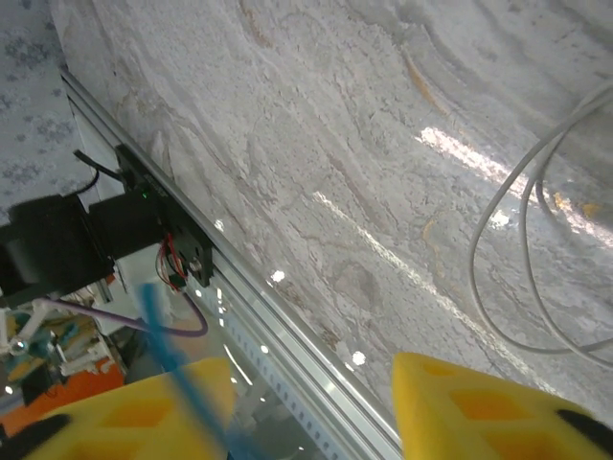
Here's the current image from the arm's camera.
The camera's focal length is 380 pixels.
the surface at (392, 213)-to-surface at (242, 328) depth gap ... 0.21 meters.
straight-line distance the surface at (498, 122) to the surface at (388, 403) ... 0.17 meters.
farther from lens, the surface at (459, 228) or the surface at (498, 122) ... The surface at (459, 228).
